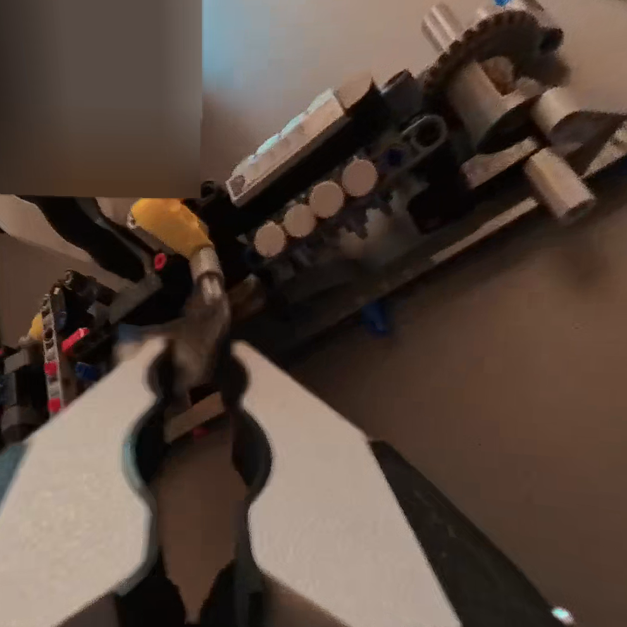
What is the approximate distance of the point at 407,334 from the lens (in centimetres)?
14.7

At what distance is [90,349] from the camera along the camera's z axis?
16.8 cm

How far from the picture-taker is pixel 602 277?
131 mm

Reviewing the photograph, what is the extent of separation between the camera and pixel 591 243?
135 millimetres

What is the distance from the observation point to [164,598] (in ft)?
0.48

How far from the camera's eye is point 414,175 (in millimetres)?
136

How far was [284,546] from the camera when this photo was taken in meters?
0.07

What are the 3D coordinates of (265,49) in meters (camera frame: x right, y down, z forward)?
(-0.022, -0.098, 0.215)

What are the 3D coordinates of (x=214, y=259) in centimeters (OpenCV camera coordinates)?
(-2.5, -1.2, 12.6)

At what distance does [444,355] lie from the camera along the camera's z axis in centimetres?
14.1

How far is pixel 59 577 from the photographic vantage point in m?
0.06
